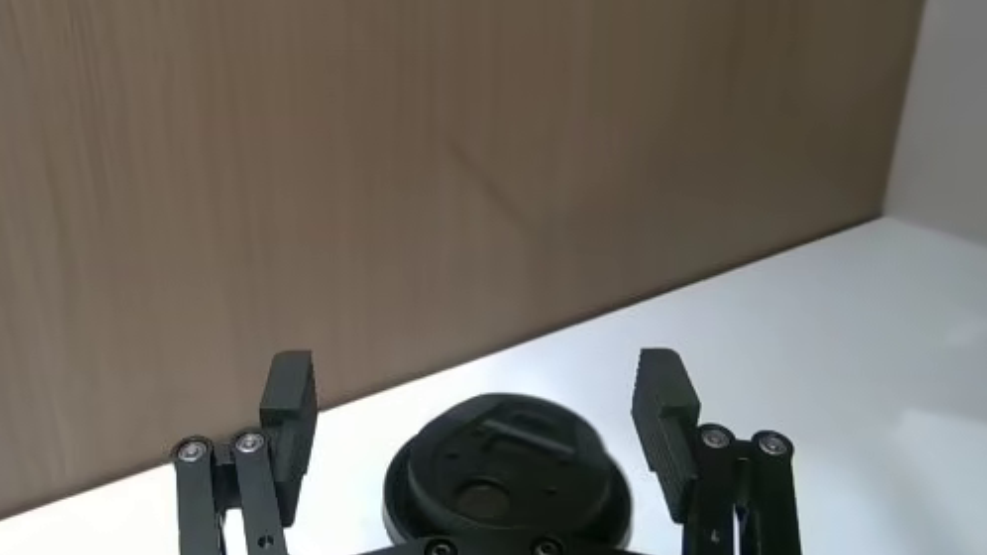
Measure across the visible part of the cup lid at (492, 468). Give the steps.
Physical size ~ 8.3 cm
Edge pixels: (392, 465), (621, 472)
Apparent size = sqrt((621 - 392)**2 + (472 - 465)**2) = 229 px
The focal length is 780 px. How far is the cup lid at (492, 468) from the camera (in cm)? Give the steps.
Distance = focal length * physical size / apparent size = 780 * 8.3 / 229 = 28.3 cm
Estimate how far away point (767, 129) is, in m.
0.66
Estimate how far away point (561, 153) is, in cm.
53.5
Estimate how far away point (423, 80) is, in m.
0.46
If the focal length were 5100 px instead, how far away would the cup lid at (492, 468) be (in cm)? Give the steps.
Distance = focal length * physical size / apparent size = 5100 * 8.3 / 229 = 184.8 cm
